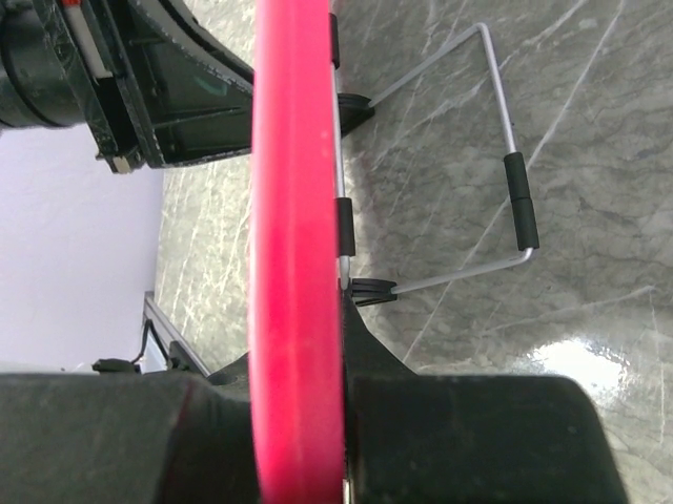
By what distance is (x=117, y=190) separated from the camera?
0.74m

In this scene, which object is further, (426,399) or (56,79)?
(56,79)

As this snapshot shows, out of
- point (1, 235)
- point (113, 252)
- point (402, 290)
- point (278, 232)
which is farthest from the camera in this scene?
point (113, 252)

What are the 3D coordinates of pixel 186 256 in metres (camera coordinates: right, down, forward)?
(-0.251, 0.011, 0.654)

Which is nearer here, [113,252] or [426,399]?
[426,399]

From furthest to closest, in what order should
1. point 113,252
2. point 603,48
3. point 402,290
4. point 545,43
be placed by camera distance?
point 113,252 > point 402,290 > point 545,43 > point 603,48

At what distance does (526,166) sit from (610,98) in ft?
0.16

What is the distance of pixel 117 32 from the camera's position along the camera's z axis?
0.18 meters

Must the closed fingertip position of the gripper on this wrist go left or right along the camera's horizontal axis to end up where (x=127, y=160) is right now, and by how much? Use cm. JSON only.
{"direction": "left", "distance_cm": 10.4}

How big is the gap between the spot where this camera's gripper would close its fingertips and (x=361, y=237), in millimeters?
189

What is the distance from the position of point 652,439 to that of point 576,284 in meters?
0.07

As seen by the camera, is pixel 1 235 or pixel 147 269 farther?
pixel 147 269

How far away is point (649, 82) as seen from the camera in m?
0.19

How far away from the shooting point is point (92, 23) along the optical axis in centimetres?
17.5

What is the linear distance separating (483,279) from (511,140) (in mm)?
83

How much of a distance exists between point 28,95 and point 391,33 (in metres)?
0.24

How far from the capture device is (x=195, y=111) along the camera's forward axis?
0.21 m

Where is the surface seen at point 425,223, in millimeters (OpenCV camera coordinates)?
(55, -18, 284)

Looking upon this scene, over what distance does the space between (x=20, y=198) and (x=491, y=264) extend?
0.75 meters

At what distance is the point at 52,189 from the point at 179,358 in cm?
36.4

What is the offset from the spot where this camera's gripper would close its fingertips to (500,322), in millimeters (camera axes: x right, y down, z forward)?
(96, 24, 92)

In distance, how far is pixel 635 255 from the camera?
18.9 cm

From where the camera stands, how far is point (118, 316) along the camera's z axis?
2.657 feet

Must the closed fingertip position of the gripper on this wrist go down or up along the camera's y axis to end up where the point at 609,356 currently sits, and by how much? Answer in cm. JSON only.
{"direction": "down", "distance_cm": 3.3}

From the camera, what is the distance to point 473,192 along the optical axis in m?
0.26

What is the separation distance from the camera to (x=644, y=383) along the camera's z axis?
186mm

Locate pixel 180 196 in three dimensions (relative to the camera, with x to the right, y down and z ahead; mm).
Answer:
(-273, -88, 682)
